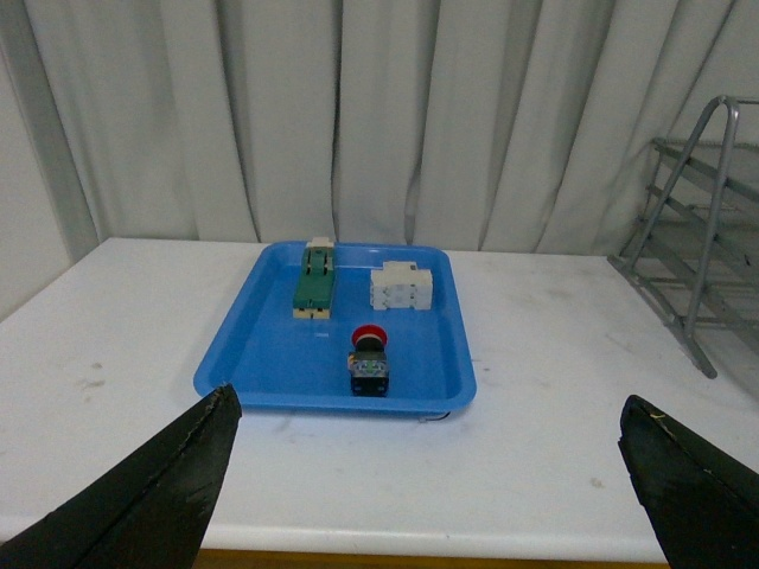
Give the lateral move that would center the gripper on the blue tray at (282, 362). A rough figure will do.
Left by 0.11m.

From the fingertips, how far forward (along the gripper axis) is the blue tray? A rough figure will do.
0.32m.

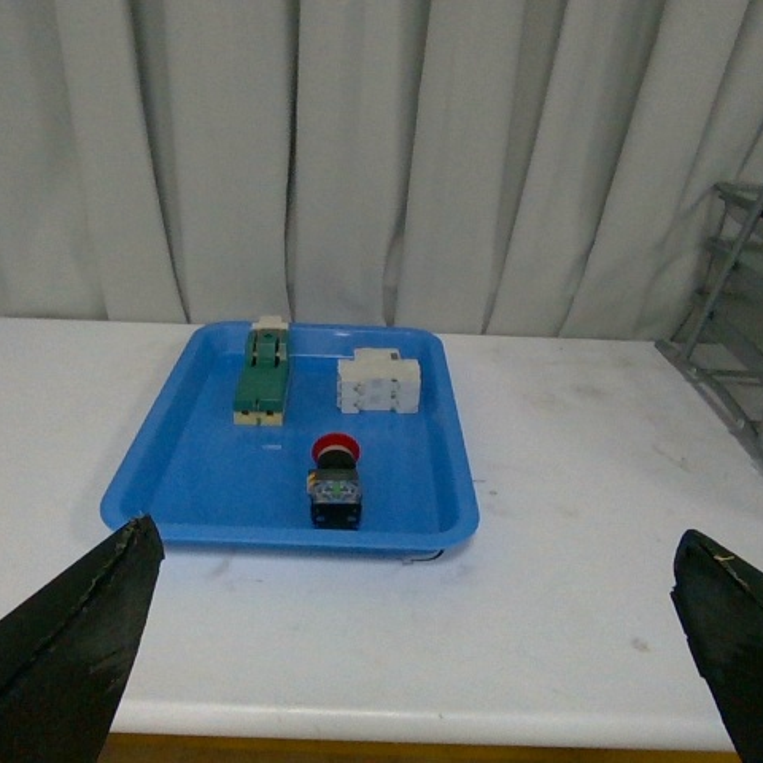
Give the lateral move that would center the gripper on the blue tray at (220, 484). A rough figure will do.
Left by 0.11m.

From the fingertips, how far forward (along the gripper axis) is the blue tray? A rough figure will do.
0.32m.

